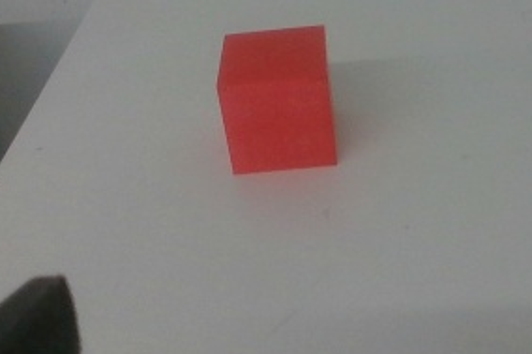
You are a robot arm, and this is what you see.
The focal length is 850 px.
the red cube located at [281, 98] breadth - 5.3 cm
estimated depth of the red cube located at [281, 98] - 39.7 cm
